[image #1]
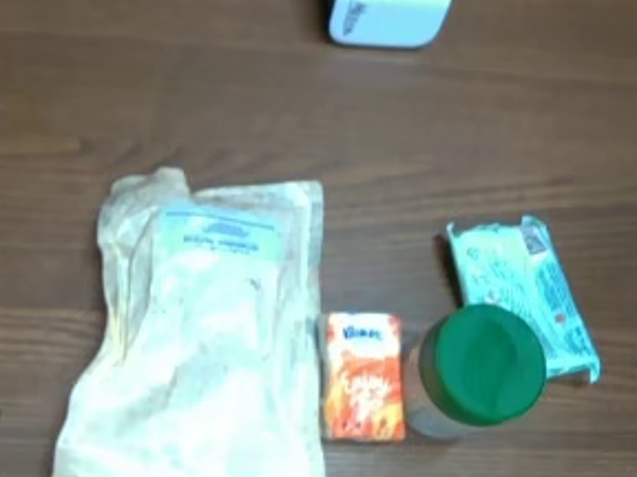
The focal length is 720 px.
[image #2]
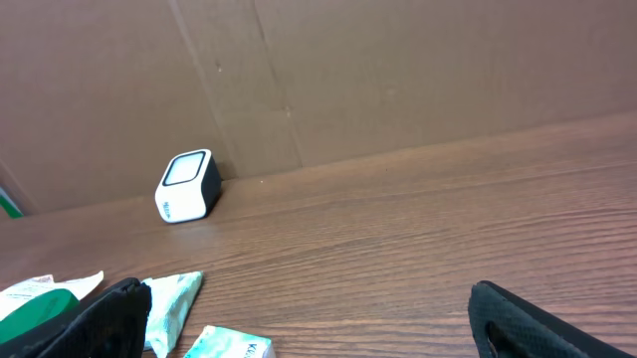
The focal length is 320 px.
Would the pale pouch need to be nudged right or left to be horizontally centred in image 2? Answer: right
